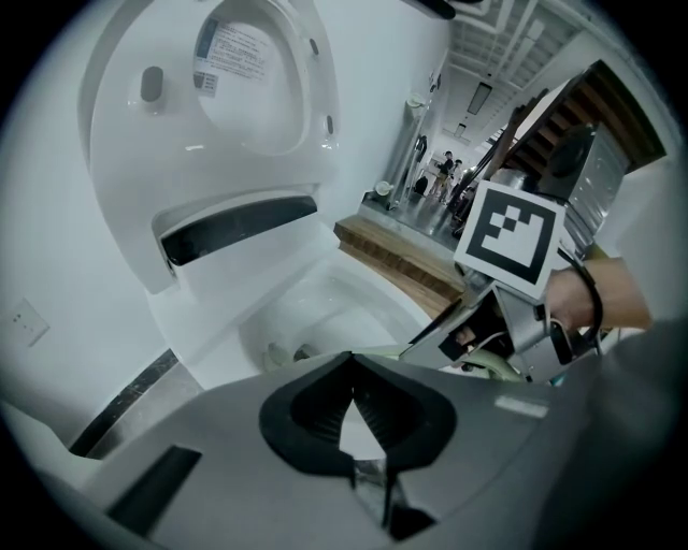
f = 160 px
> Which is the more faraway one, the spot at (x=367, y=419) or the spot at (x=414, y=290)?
the spot at (x=414, y=290)
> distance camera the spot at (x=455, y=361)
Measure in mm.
114 millimetres
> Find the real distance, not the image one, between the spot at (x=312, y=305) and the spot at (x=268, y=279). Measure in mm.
211 millimetres
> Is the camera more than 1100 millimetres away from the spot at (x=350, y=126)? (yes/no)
no
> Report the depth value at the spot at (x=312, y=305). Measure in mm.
445 millimetres
